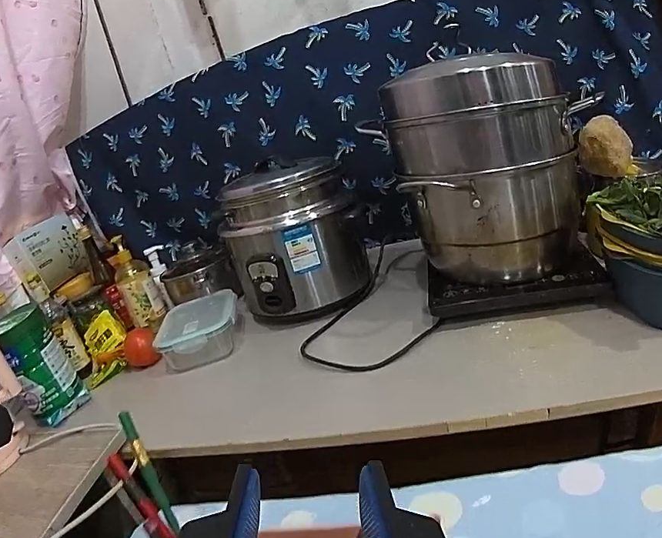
I need to know: is point column 43, row 118 over 55 cm from the camera? Write 1 for yes and 0 for no.

1

Would you say point column 108, row 59 or point column 374, row 105 is farther from the camera?

Probably point column 108, row 59.

How far off is point column 43, row 118 from point column 426, row 503? (Unit: cm)

Around 116.5 cm, point to point.

how far is point column 108, row 59 from point column 589, row 212 in real life
(Unit: cm)

They're about 118.0 cm apart.

When you look at this photo, can you tell me which of the two, point column 589, row 212 or point column 426, row 503, is positioned farther away from the camera that took it?

Probably point column 589, row 212.

Is point column 430, row 448 out past 20 cm from the camera? Write 1 for yes and 0 for no.

1

the depth at point column 272, row 466? (Unit: cm)

About 57.8 cm.

